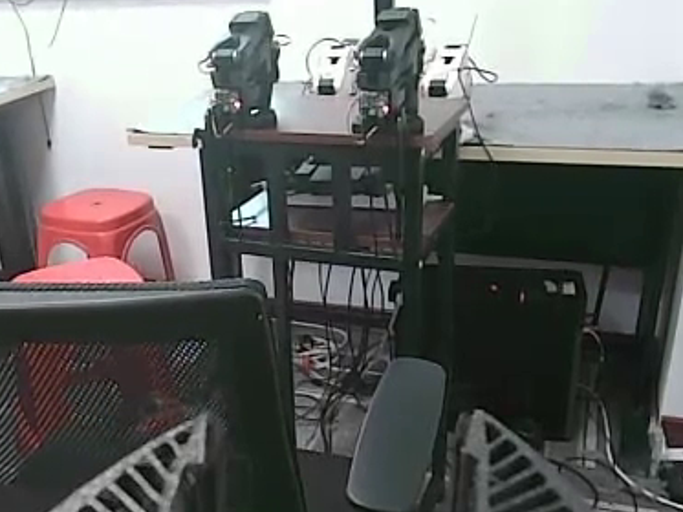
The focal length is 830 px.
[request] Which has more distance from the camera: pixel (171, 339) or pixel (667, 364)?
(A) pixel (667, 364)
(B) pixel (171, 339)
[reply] A
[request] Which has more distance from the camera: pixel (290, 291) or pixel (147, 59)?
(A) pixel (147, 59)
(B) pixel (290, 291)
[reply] A
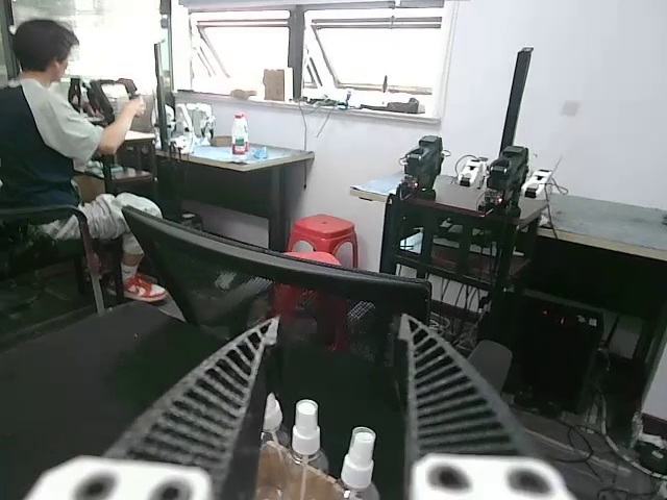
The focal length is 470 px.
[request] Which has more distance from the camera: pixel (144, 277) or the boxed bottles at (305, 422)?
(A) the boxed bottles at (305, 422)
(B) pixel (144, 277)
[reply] B
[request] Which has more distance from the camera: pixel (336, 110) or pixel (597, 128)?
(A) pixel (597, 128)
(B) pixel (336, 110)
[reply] B
